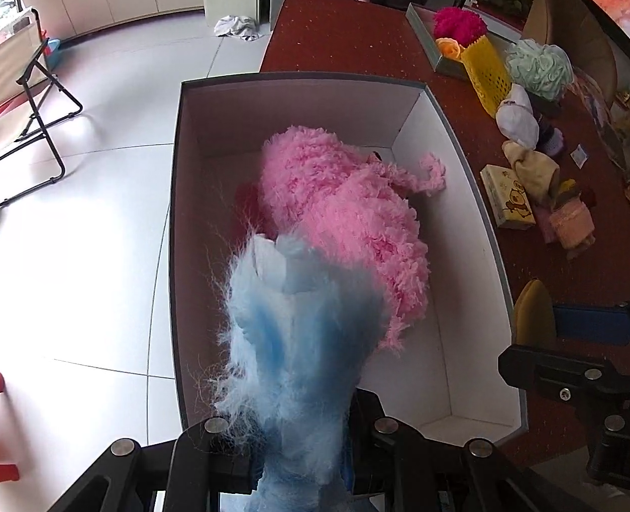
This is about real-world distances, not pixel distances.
Prompt: how far the spot at pixel 284,158 from the spot at pixel 391,267
Roughly is fine. Write numbers in words.
Response: ten centimetres

Prompt: The spot at pixel 391,267 vs the spot at pixel 284,158: is the first one nearer the camera? Answer yes or no.
Response: yes

Prompt: I'd like the distance from the camera to the spot at pixel 208,172. Roughly is fine. Write numbers in words.
Response: twenty-five centimetres

Prompt: Estimate depth: the spot at pixel 310,23. Roughly is fine. Write numbers in words.
Response: thirty-seven centimetres

Prompt: In the actual world, the spot at pixel 171,273 is how far from the spot at pixel 179,359? Roughly is fine. Write numbers in words.
Response: four centimetres

Prompt: Which is the closer of the two, the spot at pixel 248,293 or the spot at pixel 179,359?
Response: the spot at pixel 248,293

